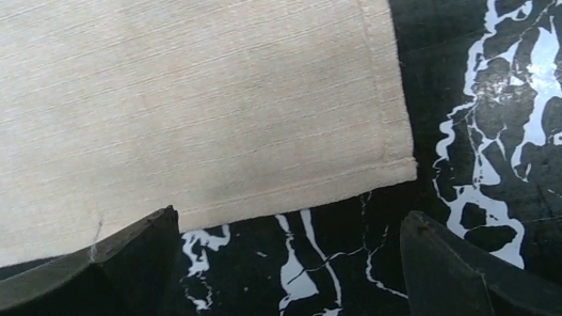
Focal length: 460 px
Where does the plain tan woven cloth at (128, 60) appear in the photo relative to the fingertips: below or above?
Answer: In the photo, the plain tan woven cloth at (128, 60) is above the fingertips.
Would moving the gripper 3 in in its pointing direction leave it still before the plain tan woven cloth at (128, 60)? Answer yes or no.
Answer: no
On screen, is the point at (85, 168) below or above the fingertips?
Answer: The point at (85, 168) appears above the fingertips in the photo.
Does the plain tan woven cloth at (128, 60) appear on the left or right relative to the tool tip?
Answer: Left, I think.
